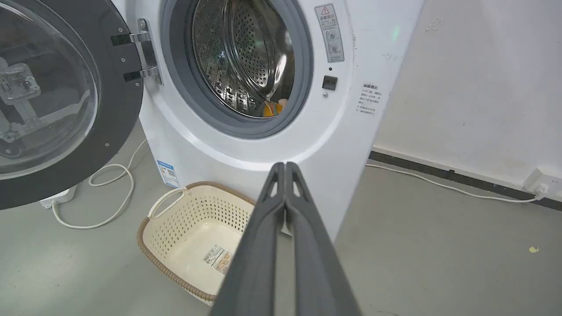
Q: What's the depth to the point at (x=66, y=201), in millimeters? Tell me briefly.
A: The distance from the camera to the point at (x=66, y=201) is 722 mm.
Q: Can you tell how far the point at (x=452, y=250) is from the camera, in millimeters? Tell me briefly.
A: The distance between the lens and the point at (x=452, y=250) is 649 mm.
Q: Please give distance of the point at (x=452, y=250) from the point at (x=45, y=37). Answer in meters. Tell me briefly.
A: The point at (x=452, y=250) and the point at (x=45, y=37) sit about 1.054 m from each other.
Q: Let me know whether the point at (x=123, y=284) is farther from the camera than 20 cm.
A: yep
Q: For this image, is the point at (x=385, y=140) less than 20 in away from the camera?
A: nope
